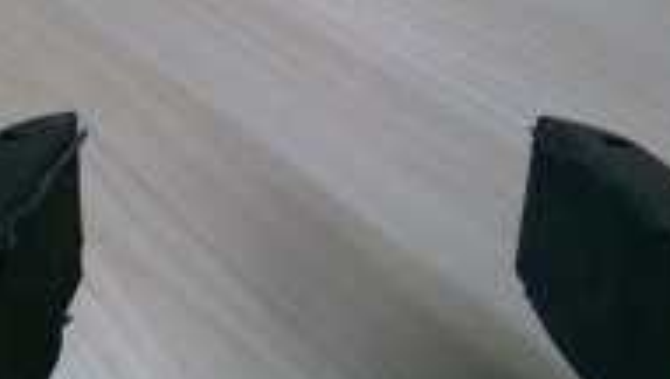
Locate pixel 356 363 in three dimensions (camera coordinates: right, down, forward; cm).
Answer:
(0.3, 3.0, 13.9)

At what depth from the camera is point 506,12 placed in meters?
0.159

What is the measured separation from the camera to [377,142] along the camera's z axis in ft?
0.508

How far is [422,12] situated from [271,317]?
0.071 metres

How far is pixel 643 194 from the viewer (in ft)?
0.264

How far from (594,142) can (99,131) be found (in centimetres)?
11.8

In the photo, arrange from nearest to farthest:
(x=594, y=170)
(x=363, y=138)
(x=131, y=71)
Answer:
(x=594, y=170) → (x=363, y=138) → (x=131, y=71)

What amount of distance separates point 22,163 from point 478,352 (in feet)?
0.276

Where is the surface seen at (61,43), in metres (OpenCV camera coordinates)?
(-0.071, -0.038, 0.188)

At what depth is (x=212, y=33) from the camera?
176mm

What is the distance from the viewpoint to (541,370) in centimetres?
13.2

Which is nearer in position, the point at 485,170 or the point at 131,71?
the point at 485,170

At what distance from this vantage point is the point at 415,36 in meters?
0.162

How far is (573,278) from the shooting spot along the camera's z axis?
92 millimetres

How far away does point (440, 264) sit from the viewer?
0.142m

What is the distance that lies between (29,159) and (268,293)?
0.237 ft

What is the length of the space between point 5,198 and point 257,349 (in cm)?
7.8

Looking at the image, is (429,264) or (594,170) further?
(429,264)

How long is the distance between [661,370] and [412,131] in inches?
3.22

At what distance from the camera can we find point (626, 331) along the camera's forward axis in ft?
0.274

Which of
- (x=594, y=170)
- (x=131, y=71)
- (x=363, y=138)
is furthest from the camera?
(x=131, y=71)

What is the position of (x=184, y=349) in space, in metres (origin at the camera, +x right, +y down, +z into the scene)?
(-0.029, 0.030, 0.148)

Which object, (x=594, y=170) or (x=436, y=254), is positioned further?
(x=436, y=254)
